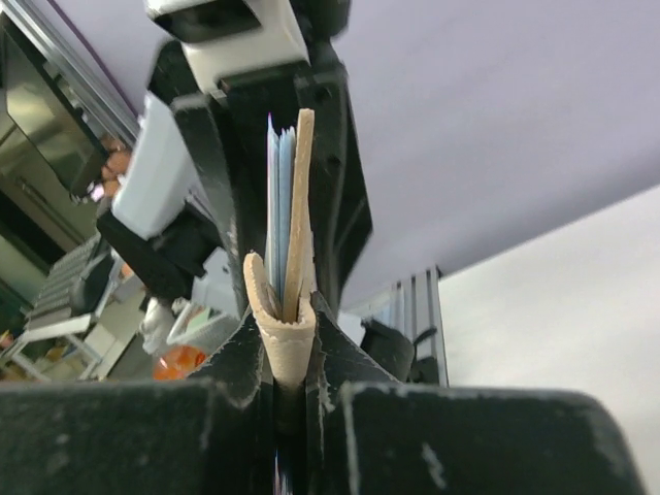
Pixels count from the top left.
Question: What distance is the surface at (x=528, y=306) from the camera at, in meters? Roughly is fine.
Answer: The distance between the lens and the surface at (x=528, y=306) is 0.61 m.

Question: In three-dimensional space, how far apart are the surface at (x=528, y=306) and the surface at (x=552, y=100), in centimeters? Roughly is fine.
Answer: The 3D distance between the surface at (x=528, y=306) and the surface at (x=552, y=100) comes to 29 cm.

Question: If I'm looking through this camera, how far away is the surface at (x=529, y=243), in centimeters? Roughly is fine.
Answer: The z-distance from the camera to the surface at (x=529, y=243) is 71 cm.

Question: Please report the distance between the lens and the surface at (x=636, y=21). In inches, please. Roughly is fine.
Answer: In camera coordinates, the surface at (x=636, y=21) has a depth of 23 in.

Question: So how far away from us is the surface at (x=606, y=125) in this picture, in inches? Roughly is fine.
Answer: The range from the camera to the surface at (x=606, y=125) is 25 in.

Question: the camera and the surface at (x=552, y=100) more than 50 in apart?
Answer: no

